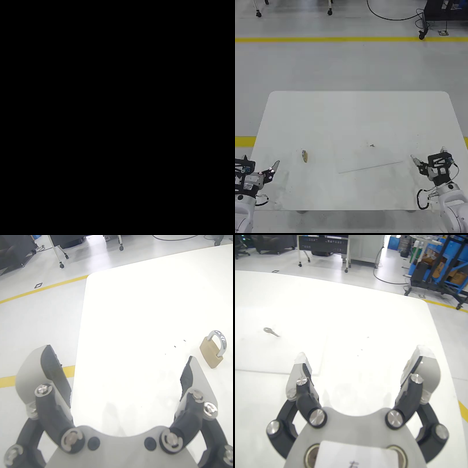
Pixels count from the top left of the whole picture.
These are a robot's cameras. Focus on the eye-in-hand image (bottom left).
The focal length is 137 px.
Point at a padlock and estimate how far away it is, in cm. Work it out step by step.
Position in the image: (213, 352)
Edges: (203, 338), (223, 357)
Size in the image = √((223 − 203)² + (357 − 338)²) = 28 px
True size ≈ 4.3 cm
Depth = focal length × true size / size in the image = 137 × 4.3 / 28 = 21.0 cm
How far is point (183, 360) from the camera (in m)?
0.244
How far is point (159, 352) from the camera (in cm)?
26.3
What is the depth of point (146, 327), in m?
0.300
